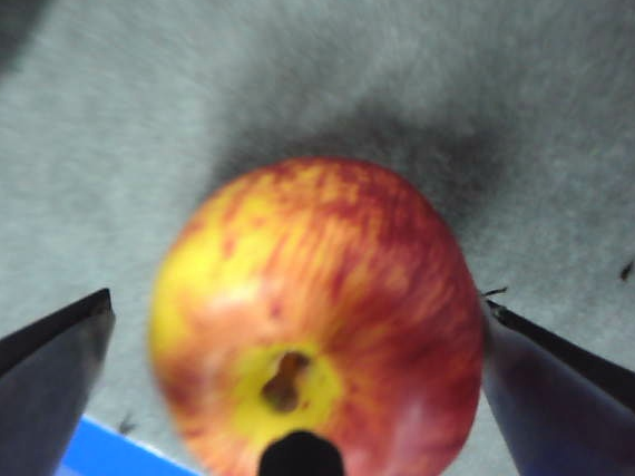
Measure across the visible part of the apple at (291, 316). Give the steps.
Real size ≈ 7.0 cm
Opposite edges: (149, 316), (479, 316)
Size in the image = 479 - 149 = 330 px
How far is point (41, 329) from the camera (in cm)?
10.2
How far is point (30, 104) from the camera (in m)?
0.150
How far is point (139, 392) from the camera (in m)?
0.169
